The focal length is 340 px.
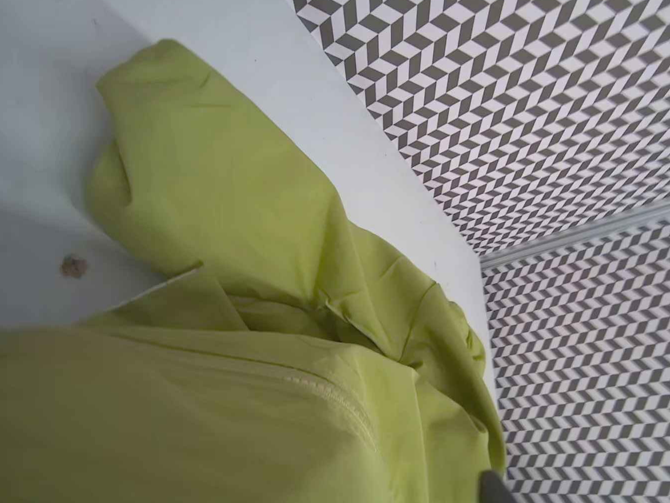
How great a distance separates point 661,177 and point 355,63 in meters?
0.645

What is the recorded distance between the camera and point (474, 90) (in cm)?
52.1

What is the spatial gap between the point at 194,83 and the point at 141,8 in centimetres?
10.7

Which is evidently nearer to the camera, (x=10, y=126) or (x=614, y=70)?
(x=10, y=126)

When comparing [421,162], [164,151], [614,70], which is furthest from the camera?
[421,162]

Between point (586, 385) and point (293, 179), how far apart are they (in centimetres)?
76.3

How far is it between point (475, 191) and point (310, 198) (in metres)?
0.510

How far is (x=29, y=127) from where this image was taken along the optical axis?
21.8 cm

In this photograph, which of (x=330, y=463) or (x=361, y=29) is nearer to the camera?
(x=330, y=463)

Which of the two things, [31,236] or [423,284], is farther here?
[423,284]

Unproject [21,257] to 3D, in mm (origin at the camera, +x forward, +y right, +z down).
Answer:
(195, -150, 5)

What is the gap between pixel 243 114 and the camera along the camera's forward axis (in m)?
0.256

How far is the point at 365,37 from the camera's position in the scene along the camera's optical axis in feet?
1.585

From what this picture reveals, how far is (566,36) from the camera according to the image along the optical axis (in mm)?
446

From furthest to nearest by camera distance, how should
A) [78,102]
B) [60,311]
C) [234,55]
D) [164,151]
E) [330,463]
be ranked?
[234,55]
[78,102]
[164,151]
[60,311]
[330,463]

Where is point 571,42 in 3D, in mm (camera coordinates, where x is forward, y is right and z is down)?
(450, 328, -269)

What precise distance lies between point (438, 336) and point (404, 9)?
0.388 meters

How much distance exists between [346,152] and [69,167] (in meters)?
0.313

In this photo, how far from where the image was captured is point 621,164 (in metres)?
0.595

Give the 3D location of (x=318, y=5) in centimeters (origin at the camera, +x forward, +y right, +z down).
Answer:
(46.2, -1.4, -27.9)

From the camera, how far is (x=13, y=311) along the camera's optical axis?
0.184m

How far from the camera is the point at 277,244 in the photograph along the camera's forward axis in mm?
275

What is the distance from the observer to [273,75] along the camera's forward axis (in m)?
0.401
